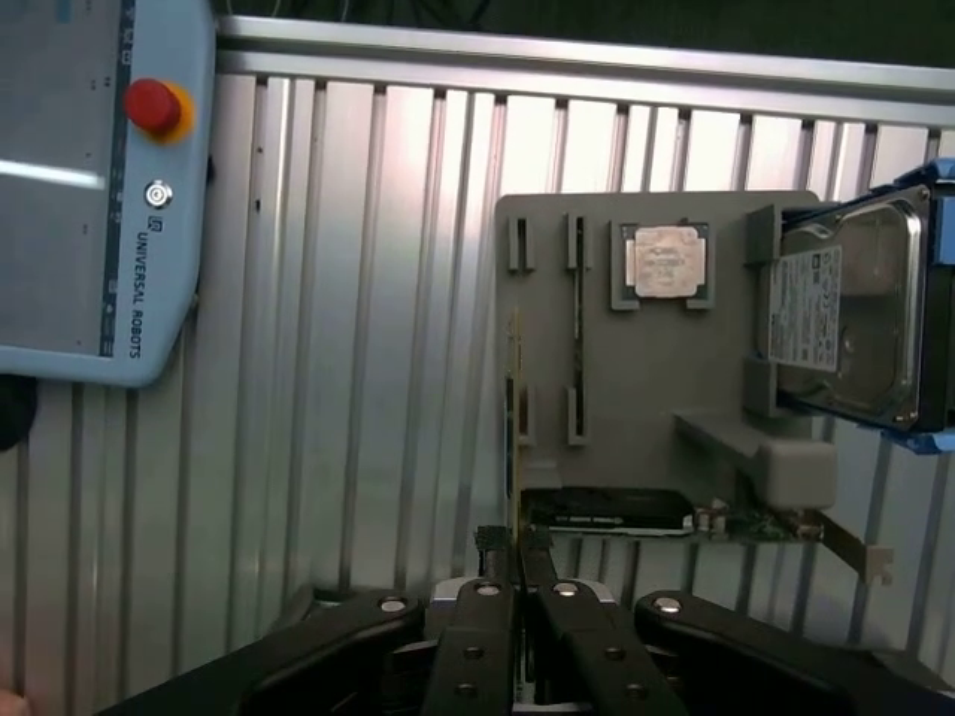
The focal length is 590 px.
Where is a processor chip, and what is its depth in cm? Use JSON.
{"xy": [664, 254], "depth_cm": 36.5}
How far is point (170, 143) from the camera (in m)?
0.360
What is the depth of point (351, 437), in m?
0.404
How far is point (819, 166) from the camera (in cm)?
37.7
